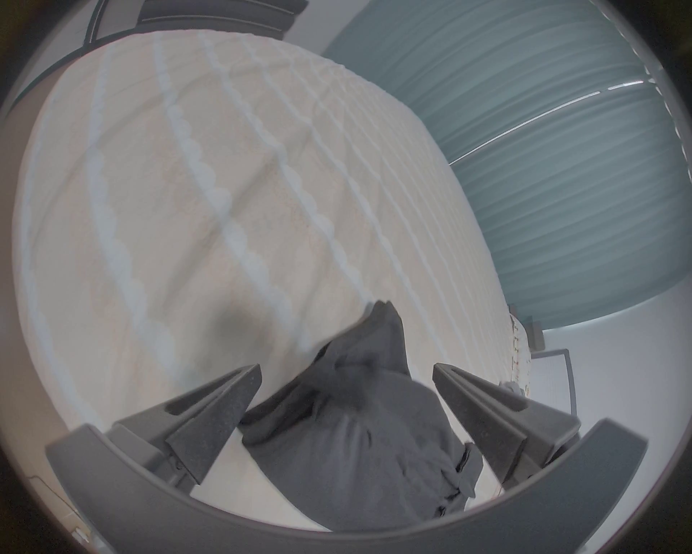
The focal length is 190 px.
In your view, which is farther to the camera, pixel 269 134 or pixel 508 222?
pixel 508 222

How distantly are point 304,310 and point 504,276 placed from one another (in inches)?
67.66

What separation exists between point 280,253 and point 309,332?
65 mm

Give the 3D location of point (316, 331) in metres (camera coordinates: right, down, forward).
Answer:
(-0.023, 0.042, 0.144)

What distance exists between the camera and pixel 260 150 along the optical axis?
5.67 inches

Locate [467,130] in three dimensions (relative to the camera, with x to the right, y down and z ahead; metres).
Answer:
(0.844, -1.016, 0.933)

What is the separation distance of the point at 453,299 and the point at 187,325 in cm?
40.2

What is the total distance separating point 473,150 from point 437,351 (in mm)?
1443

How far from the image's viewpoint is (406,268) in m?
0.25

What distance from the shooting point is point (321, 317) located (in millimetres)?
150

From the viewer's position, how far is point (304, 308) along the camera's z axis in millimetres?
142

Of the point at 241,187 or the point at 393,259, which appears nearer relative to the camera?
the point at 241,187

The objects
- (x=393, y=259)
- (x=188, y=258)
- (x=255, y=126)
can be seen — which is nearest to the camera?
(x=188, y=258)

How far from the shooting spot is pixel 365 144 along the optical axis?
28.0cm

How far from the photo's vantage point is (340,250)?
0.18 m

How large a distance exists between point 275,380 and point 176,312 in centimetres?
7.7

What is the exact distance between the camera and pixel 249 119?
0.14 m

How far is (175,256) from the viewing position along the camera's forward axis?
90mm

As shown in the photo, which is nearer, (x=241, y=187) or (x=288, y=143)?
(x=241, y=187)

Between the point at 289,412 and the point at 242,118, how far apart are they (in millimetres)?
266

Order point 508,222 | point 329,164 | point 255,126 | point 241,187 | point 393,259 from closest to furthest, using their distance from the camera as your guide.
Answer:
point 241,187, point 255,126, point 329,164, point 393,259, point 508,222

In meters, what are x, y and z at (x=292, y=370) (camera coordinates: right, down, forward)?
(-0.038, 0.067, 0.123)

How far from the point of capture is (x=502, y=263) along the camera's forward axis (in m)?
1.21
